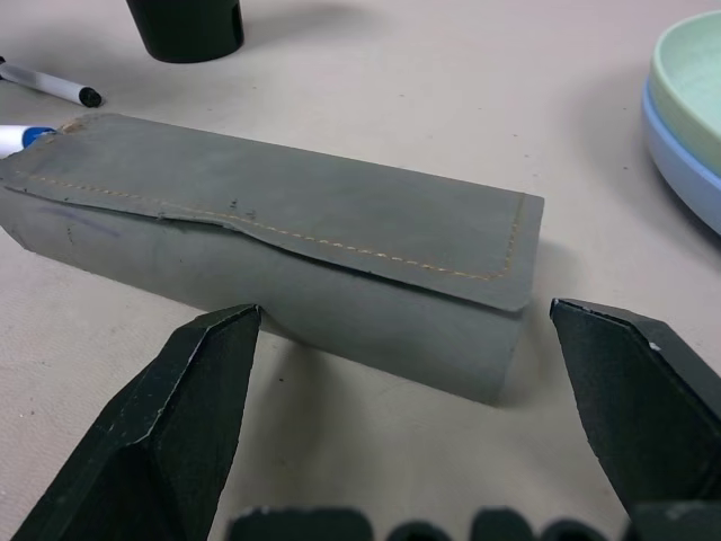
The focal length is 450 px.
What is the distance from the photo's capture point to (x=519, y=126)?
0.19 meters

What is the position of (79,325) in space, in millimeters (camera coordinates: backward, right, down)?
(-122, -76, 15)

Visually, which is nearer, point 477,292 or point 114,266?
point 477,292

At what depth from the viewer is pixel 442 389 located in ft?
0.35

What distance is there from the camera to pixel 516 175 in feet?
0.55

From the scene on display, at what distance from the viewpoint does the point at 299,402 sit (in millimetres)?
106

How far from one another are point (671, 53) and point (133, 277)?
0.21 m

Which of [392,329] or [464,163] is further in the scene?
[464,163]

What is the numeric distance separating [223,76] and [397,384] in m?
0.20

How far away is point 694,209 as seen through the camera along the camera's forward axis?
5.53 inches

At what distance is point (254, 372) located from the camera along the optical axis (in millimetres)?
112

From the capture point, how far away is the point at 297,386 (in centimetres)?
10.9

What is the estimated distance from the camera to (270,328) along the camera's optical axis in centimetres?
11.8

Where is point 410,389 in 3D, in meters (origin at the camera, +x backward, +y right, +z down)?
(-0.108, 0.014, 0.029)

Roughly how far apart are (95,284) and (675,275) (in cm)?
17.4

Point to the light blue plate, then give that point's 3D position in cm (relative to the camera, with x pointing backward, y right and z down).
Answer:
(676, 152), at (-13.6, 10.0, -3.7)

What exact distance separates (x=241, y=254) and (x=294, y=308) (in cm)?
1.8

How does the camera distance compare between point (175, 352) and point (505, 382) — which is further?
point (505, 382)
